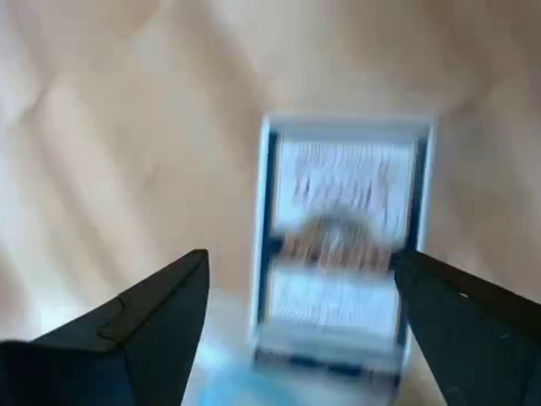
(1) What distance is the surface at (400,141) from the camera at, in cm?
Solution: about 13.4 centimeters
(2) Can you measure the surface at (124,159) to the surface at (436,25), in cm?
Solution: about 15.1 centimeters
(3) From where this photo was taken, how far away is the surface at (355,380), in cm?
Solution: about 14.3 centimeters
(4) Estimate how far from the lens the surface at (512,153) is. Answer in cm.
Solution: about 13.9 centimeters
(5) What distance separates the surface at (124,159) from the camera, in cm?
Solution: about 18.1 centimeters
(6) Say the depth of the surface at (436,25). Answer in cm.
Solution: about 14.2 centimeters
